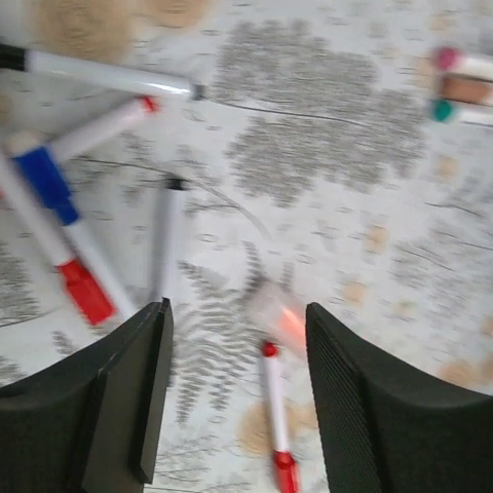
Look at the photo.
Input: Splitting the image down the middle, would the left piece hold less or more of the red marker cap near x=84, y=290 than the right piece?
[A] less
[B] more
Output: [B]
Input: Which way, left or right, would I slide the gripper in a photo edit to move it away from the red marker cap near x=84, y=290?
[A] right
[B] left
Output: [A]
